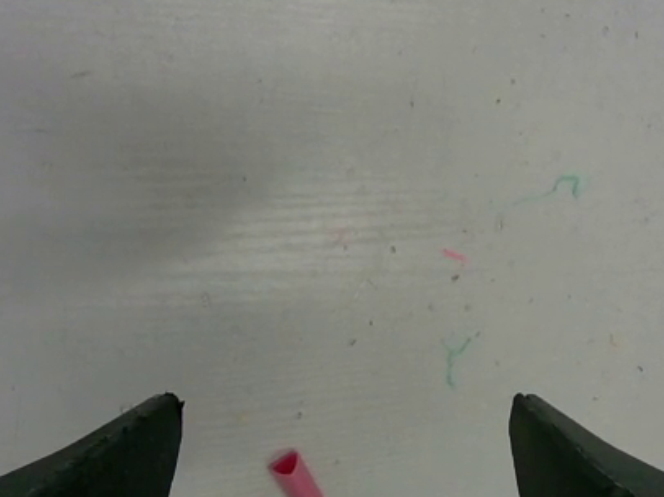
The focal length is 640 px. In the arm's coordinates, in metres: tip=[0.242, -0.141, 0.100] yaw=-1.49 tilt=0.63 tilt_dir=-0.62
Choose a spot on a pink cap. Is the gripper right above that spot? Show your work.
Pink cap: at (290, 471)
Spot straight below the gripper: (252, 278)
Gap right in the image ≈ 0.008 m
Gap up in the image ≈ -0.083 m
Image right, in the arm's axes = (cos(yaw), sin(yaw)) = (cos(-1.49), sin(-1.49)) = (0.081, -0.997)
Image up, in the arm's axes = (-sin(yaw), cos(yaw)) = (0.997, 0.081)
Move = gap right × image right + gap up × image up = 0.008 × (0.081, -0.997) + (-0.083) × (0.997, 0.081) = (-0.082, -0.015) m
New position = tip + move = (0.242, -0.141) + (-0.082, -0.015) = (0.160, -0.156) m
Distance to move = √((-0.082)² + (-0.015)²) = 0.083 m
Lined up (within 0.02 m)? 0.083 ≥ 0.02, so no
